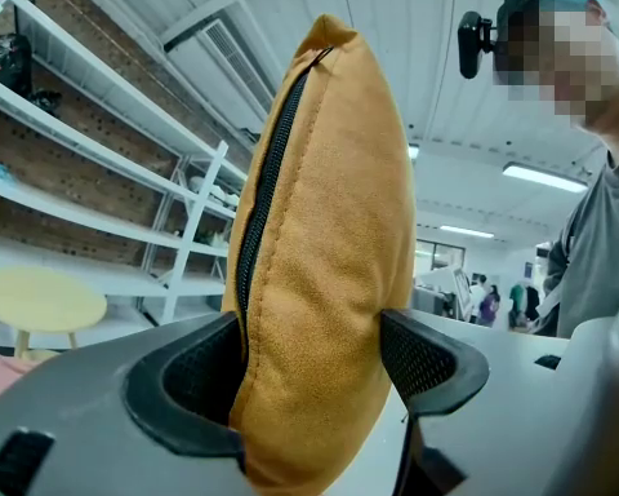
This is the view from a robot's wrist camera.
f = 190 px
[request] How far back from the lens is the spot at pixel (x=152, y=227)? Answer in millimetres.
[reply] 1661mm
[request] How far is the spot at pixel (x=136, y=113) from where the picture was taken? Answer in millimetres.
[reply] 964mm
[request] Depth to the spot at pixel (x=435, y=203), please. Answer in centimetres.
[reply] 351.7cm
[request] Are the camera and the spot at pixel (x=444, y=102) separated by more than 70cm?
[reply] Yes
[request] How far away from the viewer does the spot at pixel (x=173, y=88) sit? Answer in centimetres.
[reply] 134.5cm
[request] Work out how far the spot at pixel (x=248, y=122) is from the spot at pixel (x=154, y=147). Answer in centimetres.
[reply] 111.6cm
